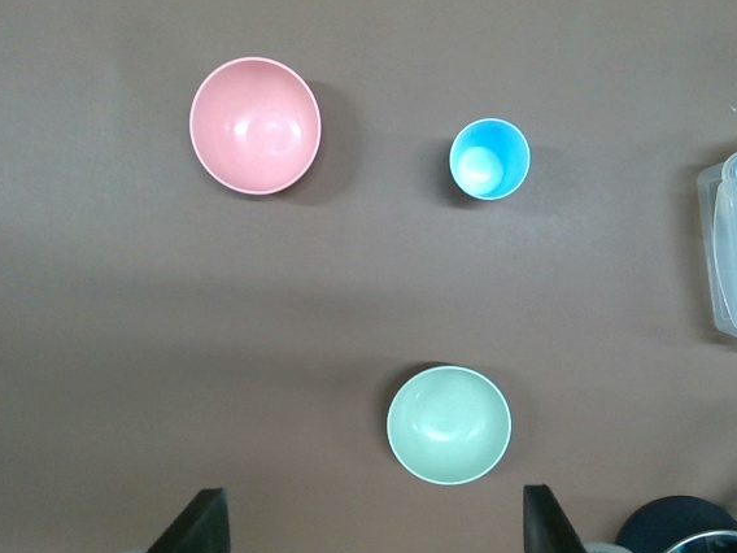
Can the hand, opened 6cm, get around the blue bowl @ [489, 152]? Return a boolean.
=> false
How far from the camera would you say the blue bowl @ [489, 152] is (centimetres)? Number only.
=> 54.8
i wonder if the green bowl @ [449, 418] is wider than 20cm
Return a boolean.
=> false
